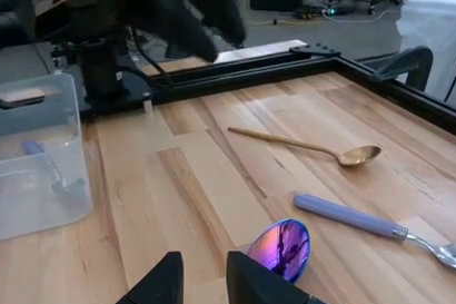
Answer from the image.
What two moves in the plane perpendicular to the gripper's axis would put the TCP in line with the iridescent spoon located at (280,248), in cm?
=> 6.4 cm right; 6.6 cm down
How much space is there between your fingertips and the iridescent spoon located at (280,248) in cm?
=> Roughly 16.3 cm
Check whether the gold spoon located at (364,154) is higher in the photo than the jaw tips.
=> Yes
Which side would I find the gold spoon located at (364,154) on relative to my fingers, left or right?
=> Right
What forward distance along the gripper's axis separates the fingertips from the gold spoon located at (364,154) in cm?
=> Roughly 27.8 cm
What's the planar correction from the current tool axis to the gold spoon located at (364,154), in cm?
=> 18.8 cm right; 3.0 cm down
